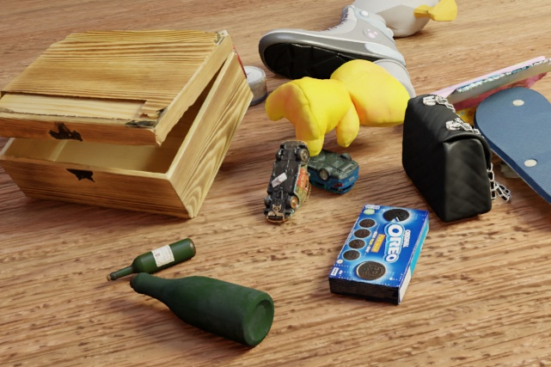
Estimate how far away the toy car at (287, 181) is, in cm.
102.7
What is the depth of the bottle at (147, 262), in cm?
93.0
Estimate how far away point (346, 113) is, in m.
1.055
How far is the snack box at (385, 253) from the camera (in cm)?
90.5
